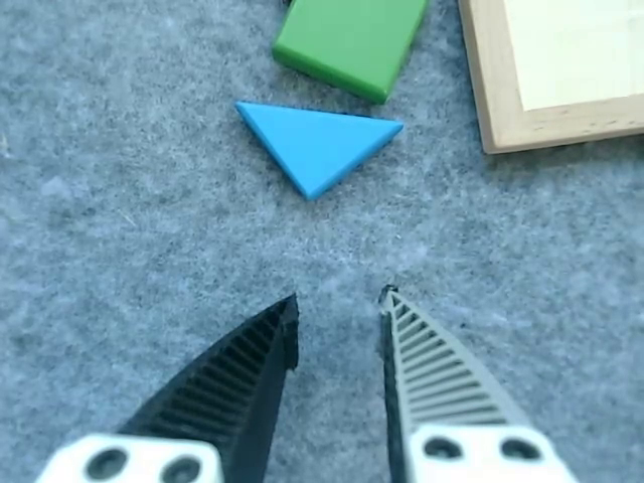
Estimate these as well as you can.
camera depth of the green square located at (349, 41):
0.122 metres.
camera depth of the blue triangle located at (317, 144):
0.122 metres.
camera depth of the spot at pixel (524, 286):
0.127 metres.
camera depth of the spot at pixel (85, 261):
0.127 metres.
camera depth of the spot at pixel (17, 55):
0.131 metres.
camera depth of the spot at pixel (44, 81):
0.131 metres.
